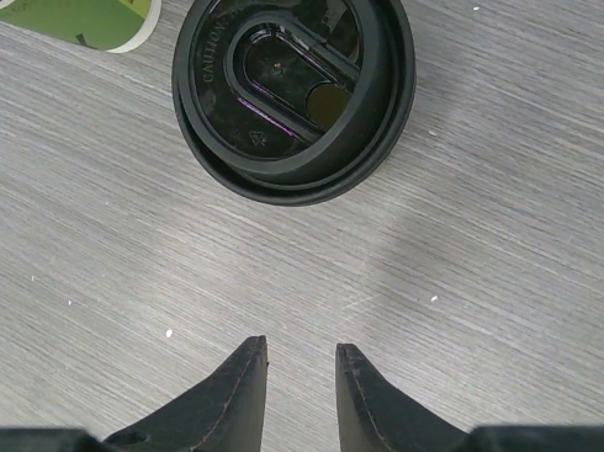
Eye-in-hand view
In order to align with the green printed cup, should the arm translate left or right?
left
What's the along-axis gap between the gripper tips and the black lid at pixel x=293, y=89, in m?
0.074 m
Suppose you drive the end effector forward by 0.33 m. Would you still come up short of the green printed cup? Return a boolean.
false
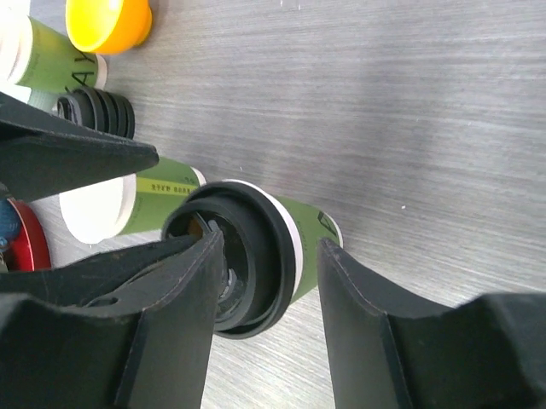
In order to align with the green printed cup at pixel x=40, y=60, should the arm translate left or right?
left
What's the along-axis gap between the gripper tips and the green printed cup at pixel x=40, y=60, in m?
0.281 m
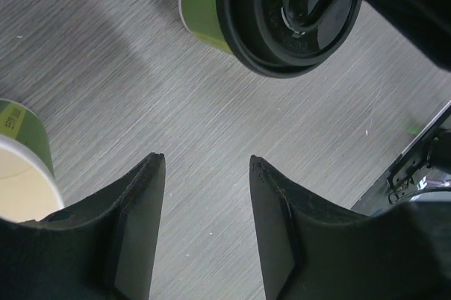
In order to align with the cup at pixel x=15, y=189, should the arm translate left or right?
left
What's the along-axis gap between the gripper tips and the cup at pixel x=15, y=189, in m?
0.023 m
